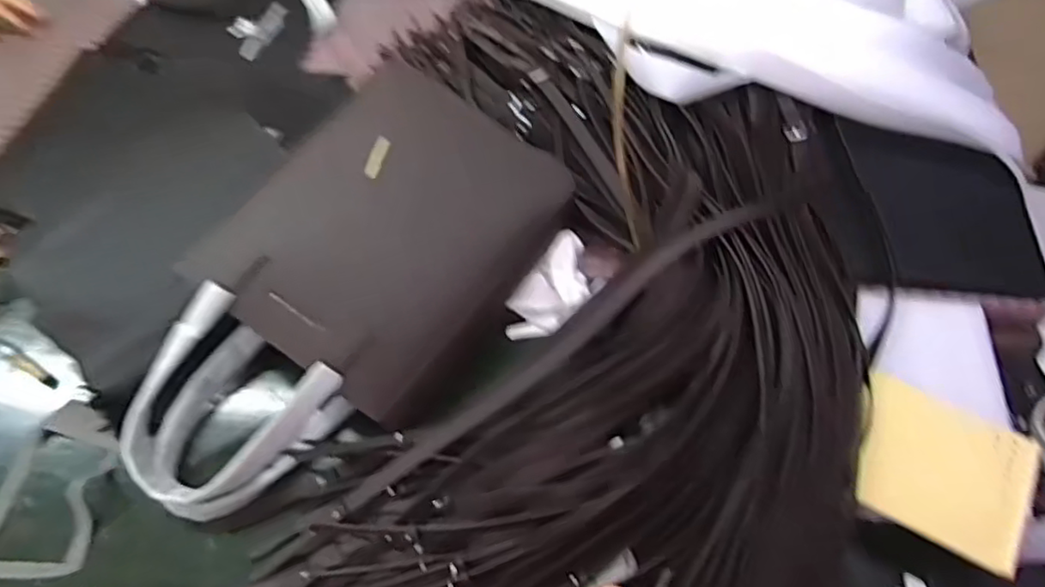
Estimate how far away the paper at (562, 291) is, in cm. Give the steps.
Endpoints: (593, 245), (519, 340)
Actual span ≈ 15.4 cm
Span in pixels = √((593 - 519)² + (340 - 245)²) = 120 px
Focal length ≈ 620 px
Distance = focal length · actual span / span in pixels = 620 · 15.4 / 120 = 79.6 cm
